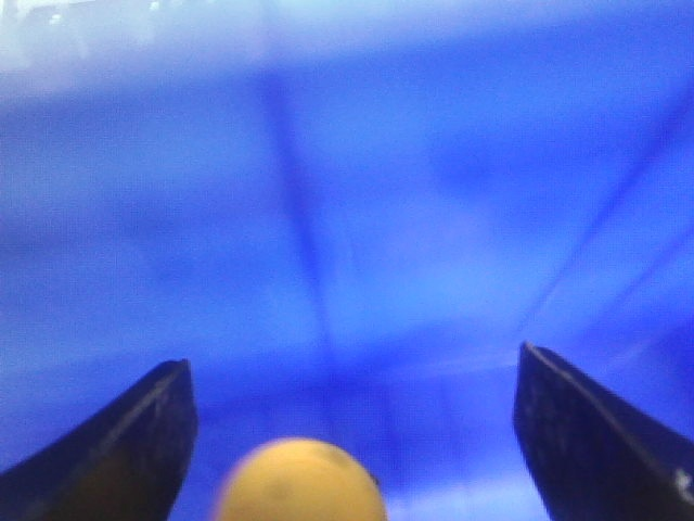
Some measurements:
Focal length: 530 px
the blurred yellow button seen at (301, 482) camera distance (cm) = 12.4
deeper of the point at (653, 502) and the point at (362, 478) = point at (362, 478)
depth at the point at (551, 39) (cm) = 8.0
